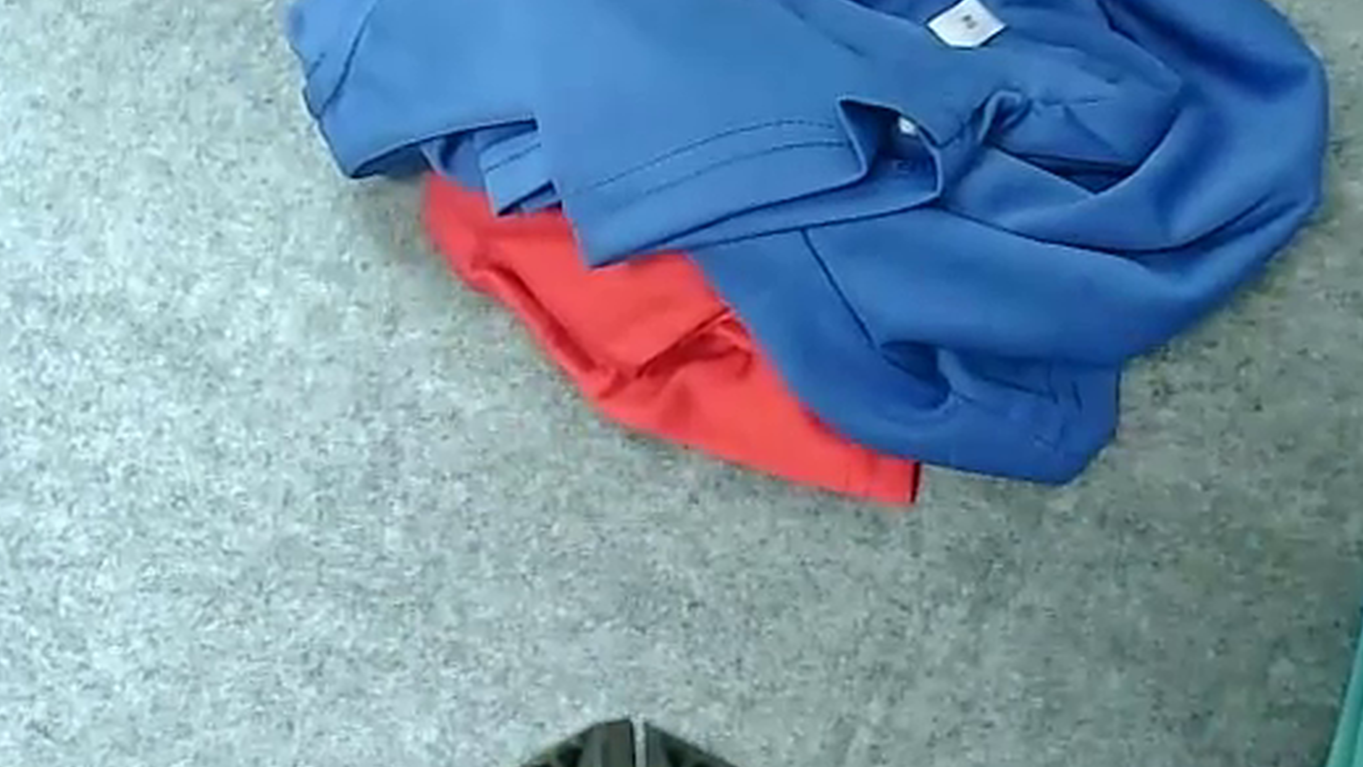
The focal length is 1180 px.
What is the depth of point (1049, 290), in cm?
26.9
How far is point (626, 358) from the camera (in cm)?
30.8
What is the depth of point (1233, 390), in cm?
30.7
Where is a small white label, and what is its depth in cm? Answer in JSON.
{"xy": [967, 22], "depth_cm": 32.6}
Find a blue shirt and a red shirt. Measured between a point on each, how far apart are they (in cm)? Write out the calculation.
Blue shirt: at (920, 187), depth: about 26.4 cm
Red shirt: at (657, 345), depth: about 30.4 cm
Gap in the image plane: about 6.6 cm
Depth gap = 30.4 - 26.4 = 4.0 cm
Distance = sqrt(gap in the image plane^2 + depth gap^2) = sqrt(6.6^2 + 4.0^2) = 7.7 cm
